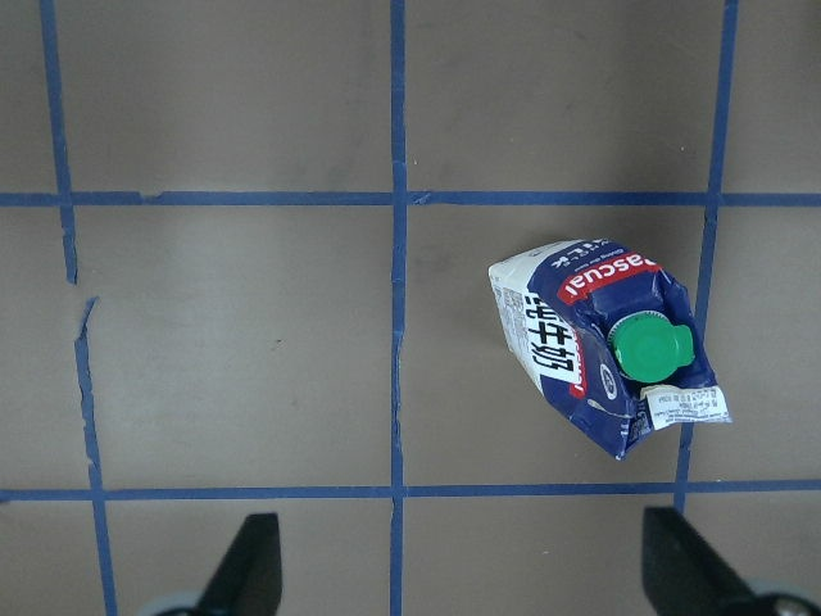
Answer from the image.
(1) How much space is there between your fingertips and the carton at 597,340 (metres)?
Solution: approximately 0.146 metres
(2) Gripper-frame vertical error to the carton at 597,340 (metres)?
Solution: 0.029 metres up
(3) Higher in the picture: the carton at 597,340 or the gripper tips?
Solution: the carton at 597,340
